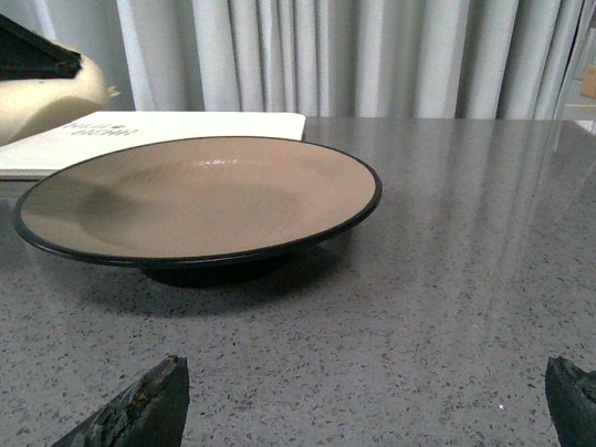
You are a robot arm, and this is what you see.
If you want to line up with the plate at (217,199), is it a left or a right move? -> left
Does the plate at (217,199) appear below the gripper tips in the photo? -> no
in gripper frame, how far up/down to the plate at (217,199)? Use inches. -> 2.1 inches down
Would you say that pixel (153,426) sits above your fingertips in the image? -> no
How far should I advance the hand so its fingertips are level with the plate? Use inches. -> 9.6 inches
